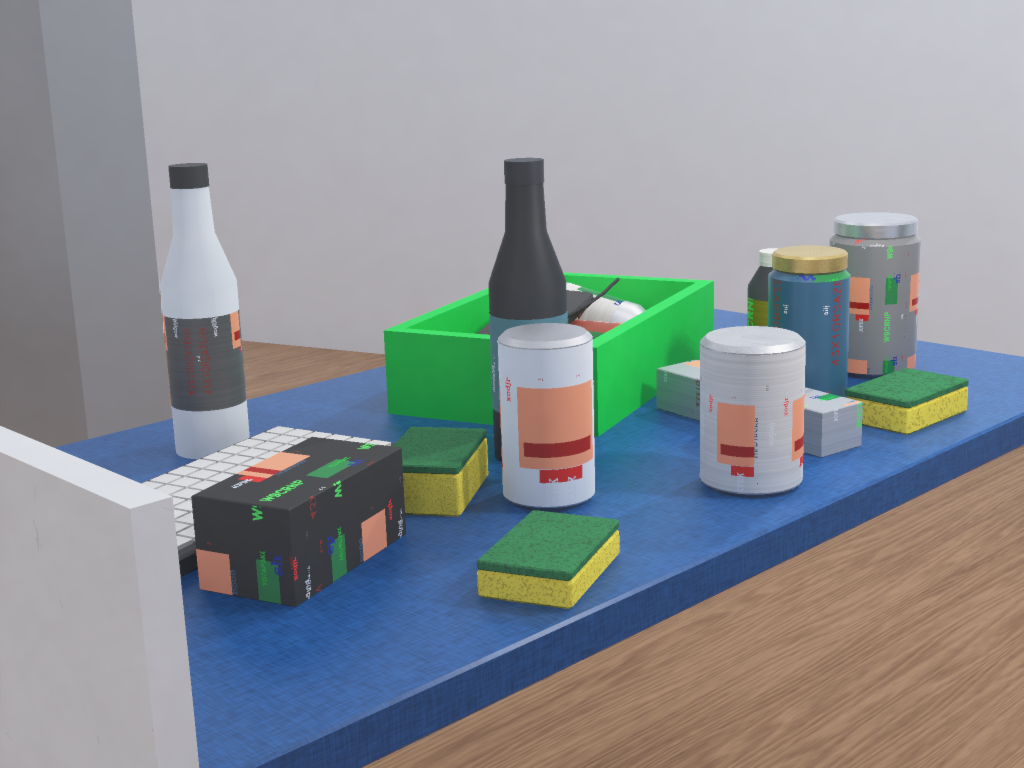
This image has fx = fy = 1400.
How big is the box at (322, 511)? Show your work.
True size ≈ 14.9 cm
Edges: (198, 573), (402, 473)
Apparent size = √((402 − 198)² + (573 − 473)²) = 227 px
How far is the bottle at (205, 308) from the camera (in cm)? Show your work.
True size ≈ 5.8 cm
Edges: (163, 313), (238, 306)
Apparent size = √((238 − 163)² + (313 − 306)²) = 75 px
Distance = focal length × true size / apparent size = 1400 × 5.8 / 75 = 108.3 cm
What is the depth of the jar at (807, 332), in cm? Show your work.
True size ≈ 11.6 cm
Edges: (806, 387), (810, 246)
Apparent size = √((810 − 806)² + (387 − 246)²) = 141 px
Distance = focal length × true size / apparent size = 1400 × 11.6 / 141 = 115.2 cm
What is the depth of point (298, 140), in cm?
426.2
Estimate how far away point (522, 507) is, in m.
0.986
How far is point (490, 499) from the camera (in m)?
1.010
